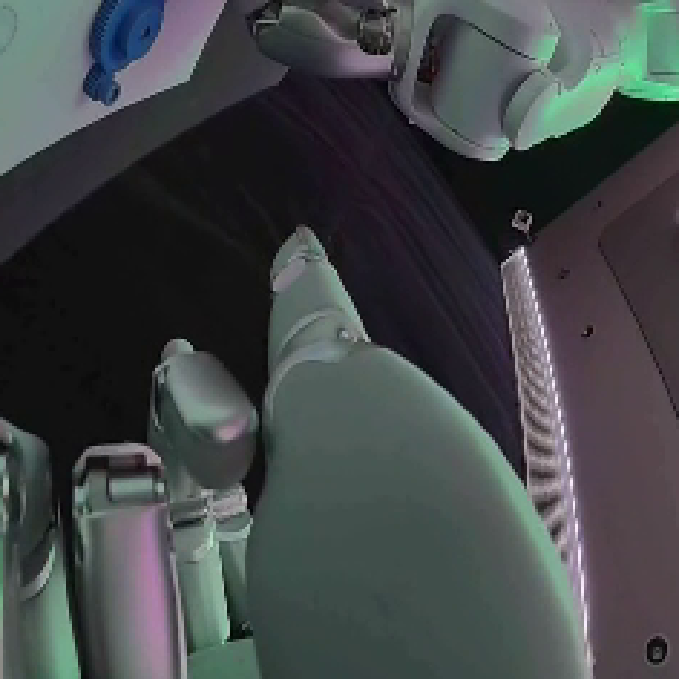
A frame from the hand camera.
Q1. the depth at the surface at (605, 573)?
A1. 47.2 inches.

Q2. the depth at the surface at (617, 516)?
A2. 51.3 inches.

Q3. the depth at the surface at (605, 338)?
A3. 73.0 inches.

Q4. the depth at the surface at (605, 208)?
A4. 94.9 inches.

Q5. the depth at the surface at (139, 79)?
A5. 11.2 inches.

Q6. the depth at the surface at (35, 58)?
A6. 6.3 inches.

